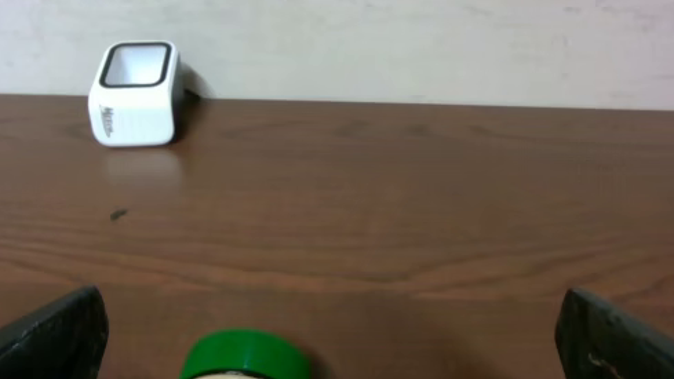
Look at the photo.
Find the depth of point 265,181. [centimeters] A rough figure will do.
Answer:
Roughly 45 centimeters.
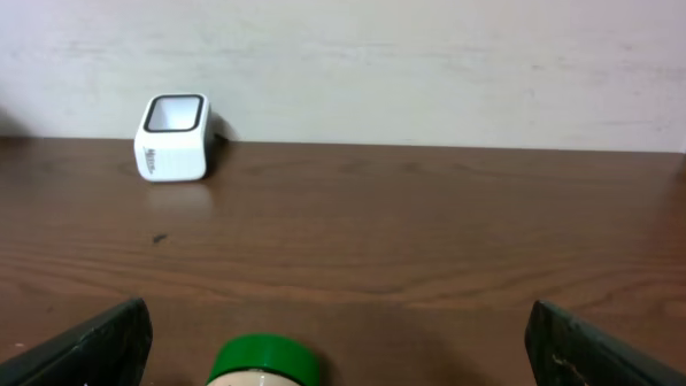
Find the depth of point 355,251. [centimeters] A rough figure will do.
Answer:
Roughly 38 centimeters.
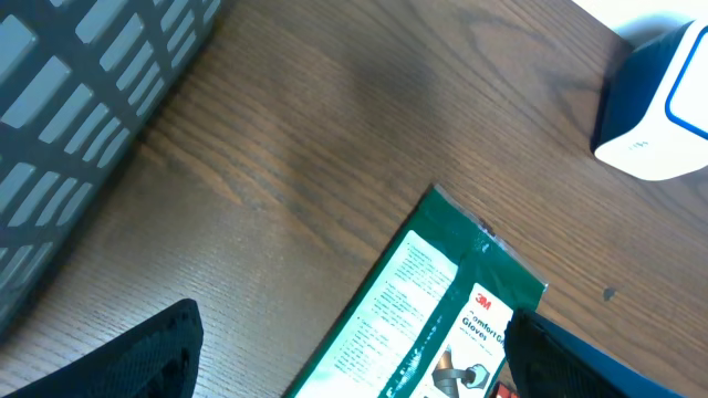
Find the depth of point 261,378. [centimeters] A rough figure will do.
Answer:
Roughly 25 centimeters.
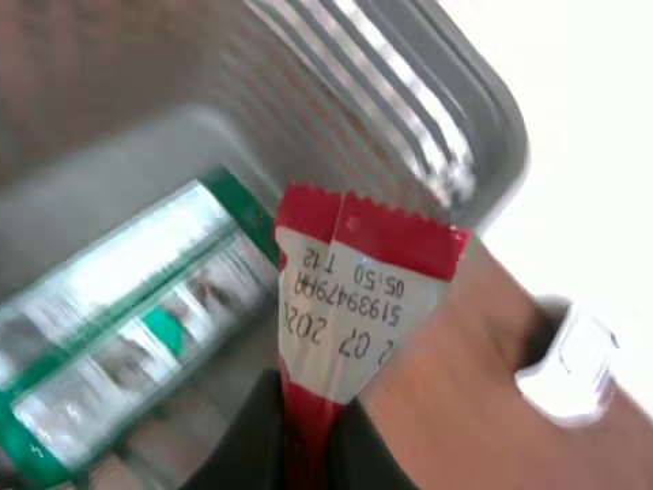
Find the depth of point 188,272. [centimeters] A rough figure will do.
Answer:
Roughly 41 centimeters.
